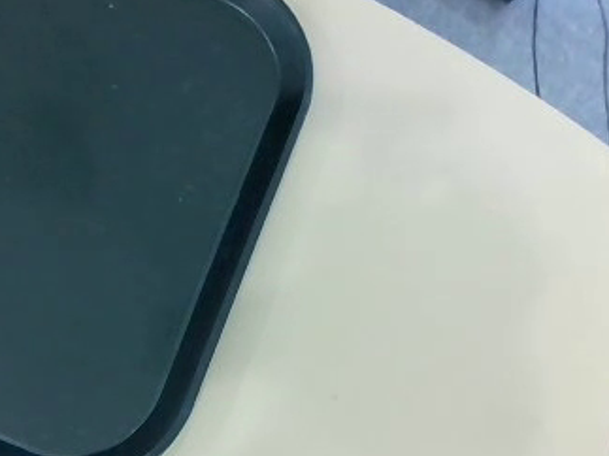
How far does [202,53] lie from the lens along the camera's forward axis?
332mm

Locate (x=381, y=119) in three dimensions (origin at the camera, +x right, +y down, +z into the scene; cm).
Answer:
(4.2, -5.9, 36.2)

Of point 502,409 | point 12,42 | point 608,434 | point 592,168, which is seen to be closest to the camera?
point 12,42

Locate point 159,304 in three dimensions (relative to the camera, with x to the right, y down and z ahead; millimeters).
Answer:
(-66, 34, 303)

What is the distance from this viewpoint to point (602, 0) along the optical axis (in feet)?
5.563

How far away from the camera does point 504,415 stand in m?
0.358

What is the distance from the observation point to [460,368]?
1.158 feet

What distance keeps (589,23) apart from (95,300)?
1714 mm

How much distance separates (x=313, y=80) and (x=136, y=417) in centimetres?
19.2

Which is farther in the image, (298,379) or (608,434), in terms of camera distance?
(608,434)

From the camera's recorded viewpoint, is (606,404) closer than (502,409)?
No

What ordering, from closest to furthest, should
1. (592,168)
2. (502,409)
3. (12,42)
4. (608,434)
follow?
(12,42) → (502,409) → (608,434) → (592,168)

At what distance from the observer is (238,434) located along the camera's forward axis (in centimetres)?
30.8

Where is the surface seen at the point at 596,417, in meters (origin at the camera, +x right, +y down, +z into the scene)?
(0.182, 0.111, 0.381)

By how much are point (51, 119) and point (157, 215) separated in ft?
0.224

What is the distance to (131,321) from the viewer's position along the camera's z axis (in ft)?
0.976

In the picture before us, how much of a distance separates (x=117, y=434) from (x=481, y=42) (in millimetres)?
1438

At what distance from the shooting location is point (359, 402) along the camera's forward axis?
331mm

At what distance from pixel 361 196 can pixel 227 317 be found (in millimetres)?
94

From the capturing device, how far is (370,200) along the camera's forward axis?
1.153 ft

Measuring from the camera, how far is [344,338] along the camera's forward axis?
33.4 cm

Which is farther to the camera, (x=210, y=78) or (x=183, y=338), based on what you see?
(x=210, y=78)

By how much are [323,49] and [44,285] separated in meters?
0.188
